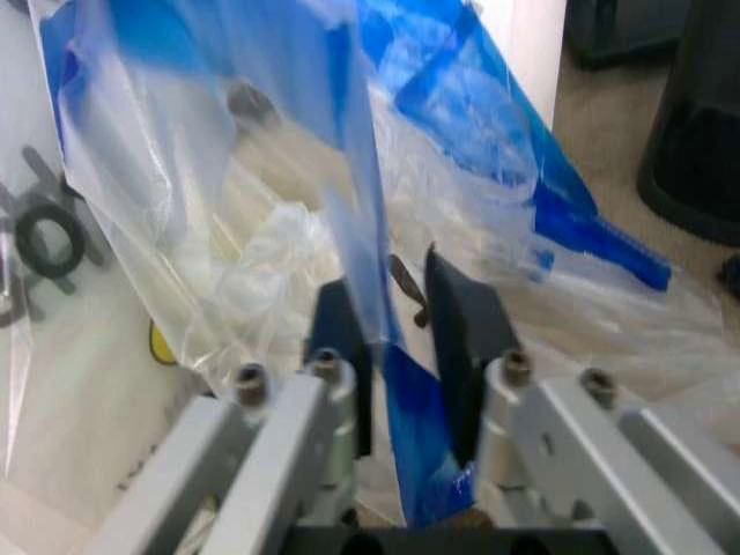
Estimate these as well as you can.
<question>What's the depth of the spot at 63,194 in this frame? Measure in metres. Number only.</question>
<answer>0.186</answer>
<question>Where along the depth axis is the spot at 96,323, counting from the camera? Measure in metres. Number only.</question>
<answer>0.212</answer>
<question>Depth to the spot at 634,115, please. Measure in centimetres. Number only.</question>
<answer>81.7</answer>
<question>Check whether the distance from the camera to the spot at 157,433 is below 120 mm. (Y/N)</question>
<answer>N</answer>
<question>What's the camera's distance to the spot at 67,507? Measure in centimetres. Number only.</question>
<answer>23.1</answer>
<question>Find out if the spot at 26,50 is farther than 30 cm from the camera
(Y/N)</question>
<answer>N</answer>
